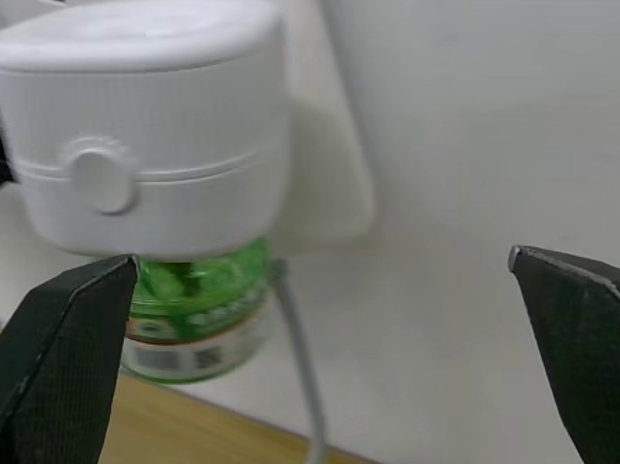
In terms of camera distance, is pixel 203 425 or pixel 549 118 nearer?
pixel 549 118

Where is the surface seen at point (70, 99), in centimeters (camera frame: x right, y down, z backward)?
(-4.5, -2.5, -9.8)

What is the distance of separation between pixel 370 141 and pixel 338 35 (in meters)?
0.040

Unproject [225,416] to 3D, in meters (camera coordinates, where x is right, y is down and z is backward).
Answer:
(-0.053, 0.114, -0.338)

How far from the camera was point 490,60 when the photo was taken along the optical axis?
16.8 centimetres

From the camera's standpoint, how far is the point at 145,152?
100 mm

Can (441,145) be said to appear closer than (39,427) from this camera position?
No

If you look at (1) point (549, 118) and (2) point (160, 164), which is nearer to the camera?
(2) point (160, 164)

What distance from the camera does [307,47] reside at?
0.565ft

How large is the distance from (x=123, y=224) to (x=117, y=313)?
26 millimetres

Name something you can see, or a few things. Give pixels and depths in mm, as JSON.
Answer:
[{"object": "green liquid bottle", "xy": [200, 310], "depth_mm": 133}]

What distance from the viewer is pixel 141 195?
104mm

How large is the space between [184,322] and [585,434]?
0.287ft

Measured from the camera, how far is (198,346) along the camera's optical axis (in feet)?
0.453

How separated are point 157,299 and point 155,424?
24.3cm

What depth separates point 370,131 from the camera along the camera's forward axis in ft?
0.650

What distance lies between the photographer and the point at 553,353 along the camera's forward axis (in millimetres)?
92

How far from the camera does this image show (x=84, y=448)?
0.238 feet
